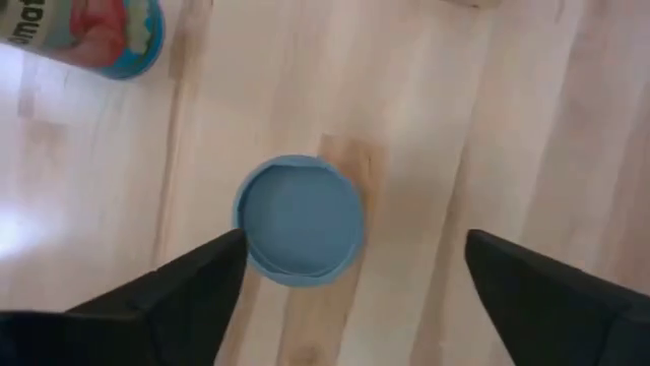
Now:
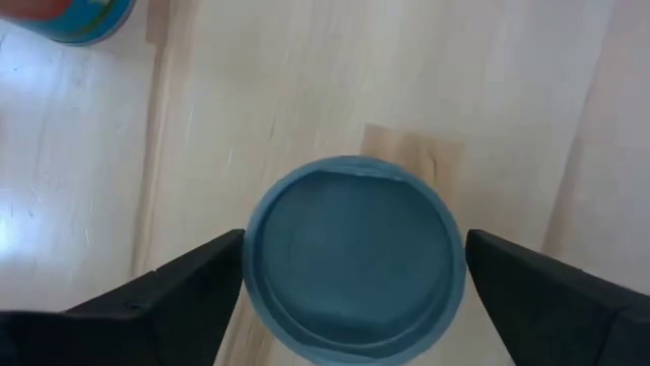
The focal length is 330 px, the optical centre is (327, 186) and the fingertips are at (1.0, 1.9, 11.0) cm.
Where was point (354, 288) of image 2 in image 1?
[304, 241]
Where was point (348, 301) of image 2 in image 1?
[301, 248]
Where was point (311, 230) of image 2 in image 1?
[276, 204]
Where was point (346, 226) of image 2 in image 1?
[298, 201]
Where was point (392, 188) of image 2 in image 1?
[321, 175]
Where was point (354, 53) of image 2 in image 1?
[314, 81]
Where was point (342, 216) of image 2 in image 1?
[296, 194]
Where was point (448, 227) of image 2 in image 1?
[360, 200]
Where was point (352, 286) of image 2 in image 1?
[303, 240]
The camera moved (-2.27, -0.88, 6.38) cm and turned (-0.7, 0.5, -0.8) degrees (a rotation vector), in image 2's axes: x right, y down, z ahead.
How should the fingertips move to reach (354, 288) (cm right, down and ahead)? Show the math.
Match in image 1: (304, 241)
Lens distortion: small
Corrected for the turn = (304, 241) rotated by (0.7, -0.5, 0.8) degrees = (300, 237)
Disparity in x = 300 − 354 = -54 px
Pixels from centre = 300 − 327 = -27 px
Depth = (focal length × move right − pixels from centre × move ahead) ÷ disparity = (330 × (-2.27) − (-27) × 6.38) ÷ (-54) = (-749.1 − (-172.26)) ÷ (-54) = -576.84 ÷ (-54) = 10.7 cm
Right of the camera = (x − centre x) × depth ÷ focal length = (354 − 327) × 10.7 ÷ 330 = 0.9 cm
Down from the camera = (y − centre y) × depth ÷ focal length = (288 − 186) × 10.7 ÷ 330 = 3.3 cm
From the fingertips = (right, down, depth) − fingertips = (0.9, 3.3, 10.7) − (1.0, 1.9, 11.0) = (-0.1, 1.4, -0.3) cm
Between the fingers? maybe
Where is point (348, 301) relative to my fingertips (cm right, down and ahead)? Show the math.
Match in image 1: (301, 248)
Lens distortion: small
Corrected for the turn = (301, 248) rotated by (0.7, -0.5, 0.8) degrees = (297, 243)
Disparity in y = 243 − 301 = -58 px
Pixels from centre = 243 − 186 = 57 px
Depth = (focal length × move down − pixels from centre × move ahead) ÷ disparity = (330 × (-0.88) − 57 × 6.38) ÷ (-58) = (-290.4 − 363.66) ÷ (-58) = -654.06 ÷ (-58) = 11.3 cm
Right of the camera = (x − centre x) × depth ÷ focal length = (348 − 327) × 11.3 ÷ 330 = 0.7 cm
Down from the camera = (y − centre y) × depth ÷ focal length = (301 − 186) × 11.3 ÷ 330 = 3.9 cm
From the fingertips = (right, down, depth) − fingertips = (0.7, 3.9, 11.3) − (1.0, 1.9, 11.0) = (-0.3, 2.0, 0.3) cm
Between the fingers? no
